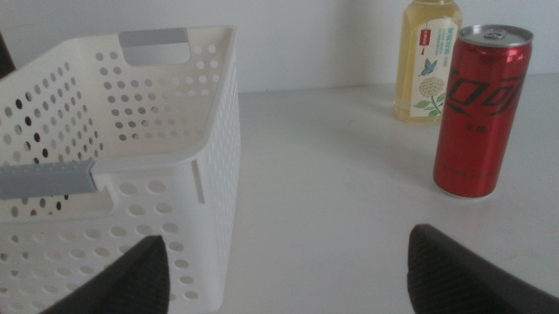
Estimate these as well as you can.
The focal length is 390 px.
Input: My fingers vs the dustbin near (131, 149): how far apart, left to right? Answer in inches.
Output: Just about 7.2 inches left.
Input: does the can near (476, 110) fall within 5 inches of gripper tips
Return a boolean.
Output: False
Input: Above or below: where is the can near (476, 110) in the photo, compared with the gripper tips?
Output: The can near (476, 110) appears above the gripper tips in the photo.
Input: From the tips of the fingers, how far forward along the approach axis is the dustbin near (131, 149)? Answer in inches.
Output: I'd say 13.9 inches.
